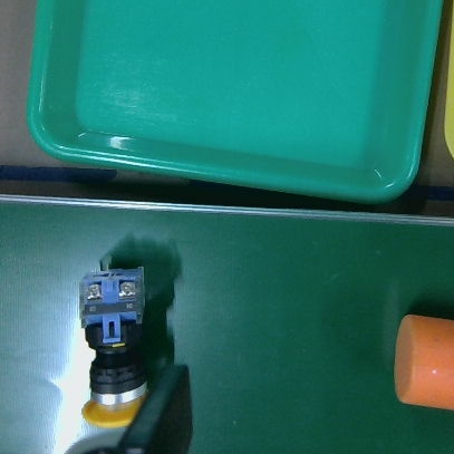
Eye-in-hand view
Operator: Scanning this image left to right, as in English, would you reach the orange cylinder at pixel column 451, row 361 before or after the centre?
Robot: After.
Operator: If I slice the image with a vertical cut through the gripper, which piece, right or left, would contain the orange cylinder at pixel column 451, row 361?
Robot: Right.
